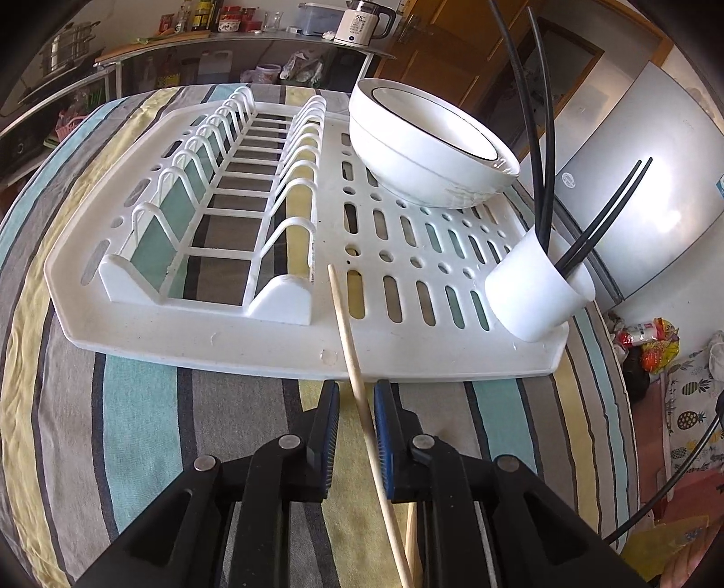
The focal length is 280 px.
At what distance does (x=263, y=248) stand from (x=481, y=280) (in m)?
0.16

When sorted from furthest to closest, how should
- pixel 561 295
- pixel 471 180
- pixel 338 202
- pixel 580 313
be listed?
pixel 580 313 > pixel 338 202 > pixel 471 180 > pixel 561 295

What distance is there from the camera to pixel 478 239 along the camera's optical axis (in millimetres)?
231

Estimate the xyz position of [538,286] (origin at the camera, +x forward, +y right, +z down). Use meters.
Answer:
(0.148, 0.112, -0.019)

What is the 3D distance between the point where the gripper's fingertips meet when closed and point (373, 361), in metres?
0.01

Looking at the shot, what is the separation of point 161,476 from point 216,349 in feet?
0.22

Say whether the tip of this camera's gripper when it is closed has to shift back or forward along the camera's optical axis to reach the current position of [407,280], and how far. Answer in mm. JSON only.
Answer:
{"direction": "forward", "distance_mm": 44}

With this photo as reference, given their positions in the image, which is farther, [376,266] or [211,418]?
[376,266]

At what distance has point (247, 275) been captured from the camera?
5.59 inches

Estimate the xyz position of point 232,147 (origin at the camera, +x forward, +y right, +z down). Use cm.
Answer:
(18.6, -10.6, -14.3)

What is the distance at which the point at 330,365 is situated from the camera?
5.00 inches

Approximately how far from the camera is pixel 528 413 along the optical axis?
167 mm

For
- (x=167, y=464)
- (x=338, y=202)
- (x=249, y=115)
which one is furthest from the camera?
(x=249, y=115)

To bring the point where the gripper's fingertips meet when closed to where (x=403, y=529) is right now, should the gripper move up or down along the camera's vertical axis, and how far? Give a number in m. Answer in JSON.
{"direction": "down", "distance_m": 0.071}

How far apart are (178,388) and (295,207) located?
133 millimetres

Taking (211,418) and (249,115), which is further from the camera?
(249,115)

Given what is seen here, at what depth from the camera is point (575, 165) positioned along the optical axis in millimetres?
622

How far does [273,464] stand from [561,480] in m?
0.22

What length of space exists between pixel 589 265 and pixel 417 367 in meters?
0.95

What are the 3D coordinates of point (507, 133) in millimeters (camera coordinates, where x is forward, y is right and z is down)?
(2659, 1938, -2384)

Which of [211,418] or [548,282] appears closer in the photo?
[211,418]

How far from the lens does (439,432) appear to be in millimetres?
140

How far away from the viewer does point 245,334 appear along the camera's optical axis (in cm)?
11.9

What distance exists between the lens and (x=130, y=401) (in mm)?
94

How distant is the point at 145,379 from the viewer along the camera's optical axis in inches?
4.00

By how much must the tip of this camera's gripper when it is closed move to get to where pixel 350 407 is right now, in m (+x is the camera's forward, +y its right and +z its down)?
(0.001, -0.004, 0.009)
